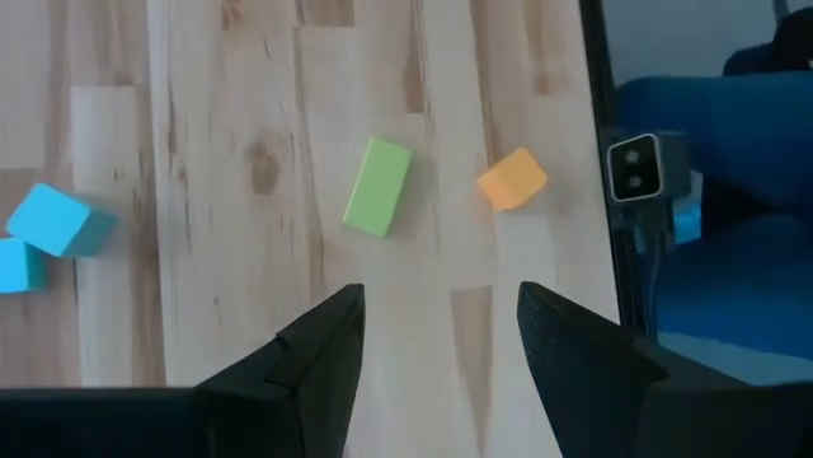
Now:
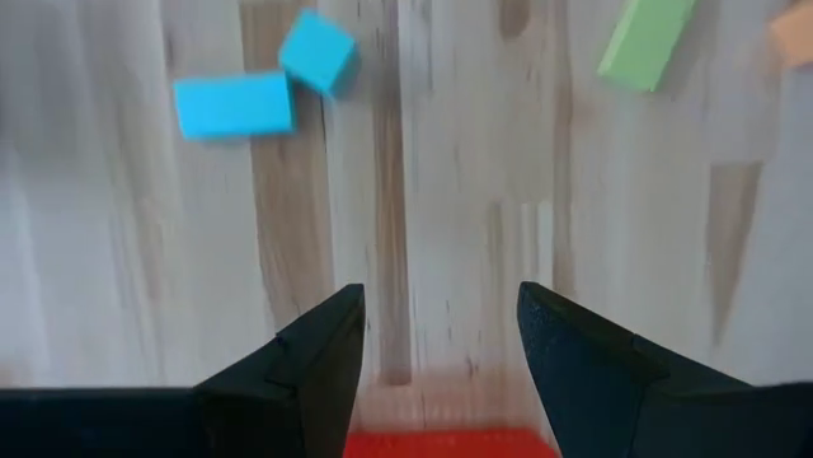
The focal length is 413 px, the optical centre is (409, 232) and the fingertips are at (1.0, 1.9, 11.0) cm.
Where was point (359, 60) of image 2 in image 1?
[113, 221]
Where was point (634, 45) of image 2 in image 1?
[365, 199]
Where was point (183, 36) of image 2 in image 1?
out of view
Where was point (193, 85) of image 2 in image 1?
out of view
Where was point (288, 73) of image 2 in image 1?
[24, 239]
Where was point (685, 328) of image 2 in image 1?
[452, 439]
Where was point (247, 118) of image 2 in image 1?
out of view
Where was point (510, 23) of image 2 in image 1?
[261, 182]
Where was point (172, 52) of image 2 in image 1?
out of view
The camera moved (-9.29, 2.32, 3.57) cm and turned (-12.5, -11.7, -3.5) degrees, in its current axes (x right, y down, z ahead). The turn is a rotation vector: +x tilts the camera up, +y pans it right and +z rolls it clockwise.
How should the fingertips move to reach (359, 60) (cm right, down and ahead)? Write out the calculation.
Same point in image 1: (113, 221)
Lens distortion: small
Without the rotation = (113, 221) rotated by (12.5, 11.7, 3.5) degrees = (222, 121)
Disparity in x = 222 - 359 = -137 px
Pixels from centre = 222 - 409 = -187 px
Depth = (focal length · move right - pixels from centre · move ahead) / disparity = (413 · (-9.29) - (-187) · 3.57) / (-137) = (-3836.77 - (-667.59)) / (-137) = -3169.18 / (-137) = 23.1 cm
Right of the camera = (x - centre x) · depth / focal length = (359 - 409) · 23.1 / 413 = -2.8 cm
Down from the camera = (y - centre y) · depth / focal length = (60 - 232) · 23.1 / 413 = -9.6 cm
From the fingertips = (right, down, depth) - fingertips = (-2.8, -9.6, 23.1) - (1.0, 1.9, 11.0) = (-3.8, -11.5, 12.1) cm
Would closing now pinch that exact spot? no
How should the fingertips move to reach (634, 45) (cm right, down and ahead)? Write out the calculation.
Same point in image 1: (365, 199)
Lens distortion: small
Without the rotation = (365, 199) rotated by (12.5, 11.7, 3.5) degrees = (455, 105)
Disparity in x = 455 - 634 = -179 px
Pixels from centre = 455 - 409 = 46 px
Depth = (focal length · move right - pixels from centre · move ahead) / disparity = (413 · (-9.29) - 46 · 3.57) / (-179) = (-3836.77 - 164.22) / (-179) = -4000.99 / (-179) = 22.4 cm
Right of the camera ≈ 12.4 cm
Down from the camera ≈ -10.3 cm
From the fingertips = (right, down, depth) - fingertips = (12.4, -10.3, 22.4) - (1.0, 1.9, 11.0) = (11.4, -12.2, 11.4) cm
Would closing now pinch that exact spot? no
